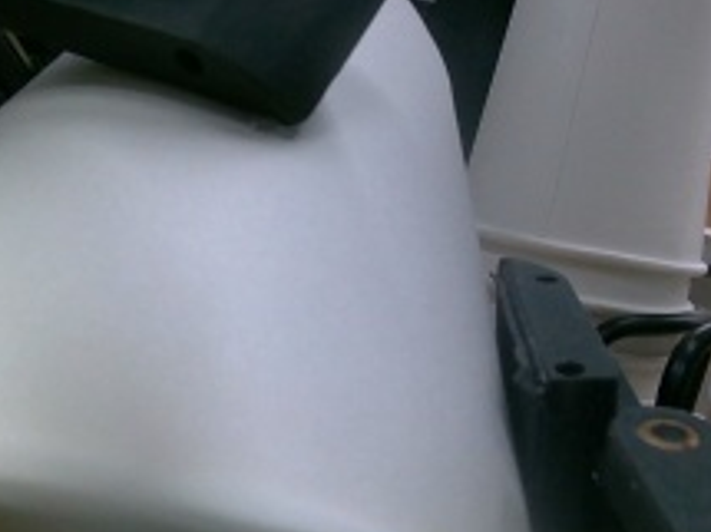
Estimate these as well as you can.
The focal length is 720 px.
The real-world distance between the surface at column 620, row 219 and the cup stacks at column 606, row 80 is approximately 4.0 cm.
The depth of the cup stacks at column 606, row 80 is 20.3 cm.
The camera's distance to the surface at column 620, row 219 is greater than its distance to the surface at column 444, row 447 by 13.7 cm.
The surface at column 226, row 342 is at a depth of 5.7 cm.
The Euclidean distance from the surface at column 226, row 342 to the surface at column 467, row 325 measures 3.4 cm.
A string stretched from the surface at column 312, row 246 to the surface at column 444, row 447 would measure 2.2 cm.
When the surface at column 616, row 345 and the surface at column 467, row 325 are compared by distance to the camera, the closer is the surface at column 467, row 325.
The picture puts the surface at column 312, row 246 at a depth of 6.8 cm.
